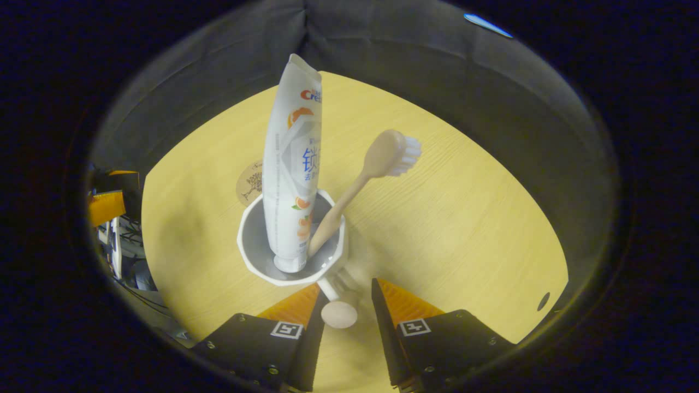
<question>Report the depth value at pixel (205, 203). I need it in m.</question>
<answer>0.237 m</answer>
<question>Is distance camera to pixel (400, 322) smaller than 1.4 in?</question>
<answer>no</answer>
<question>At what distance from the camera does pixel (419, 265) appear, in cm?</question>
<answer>19.4 cm</answer>
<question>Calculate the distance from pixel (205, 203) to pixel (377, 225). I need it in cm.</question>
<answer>30.1 cm</answer>
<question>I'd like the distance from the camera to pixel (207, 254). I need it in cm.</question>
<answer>19.3 cm</answer>
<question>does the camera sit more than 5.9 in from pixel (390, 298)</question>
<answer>no</answer>
